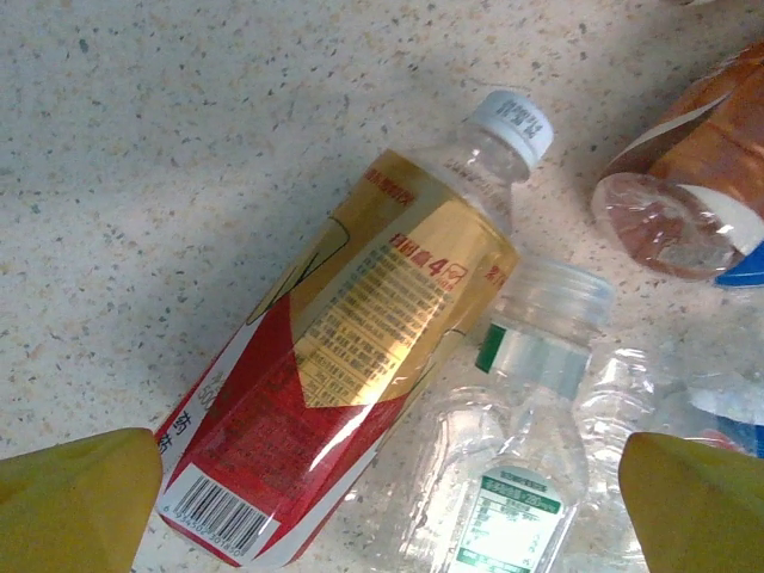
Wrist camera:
Input: The brown bottle at column 692, row 179 is the goal: which vertical direction on screen gets the green-label bottle at column 525, row 479 there?
Output: Up
Input: what move in the camera's directions, left/right, up/down and forward/back, gets the brown bottle at column 692, row 179 to where the gold-and-red bottle at column 347, row 395 is?
Output: Left 4.4 inches; down 2.7 inches; back 0.3 inches
Input: To place the gold-and-red bottle at column 347, row 395 at the green-label bottle at column 525, row 479, which direction across the image would it travel, left or right?
Output: Right
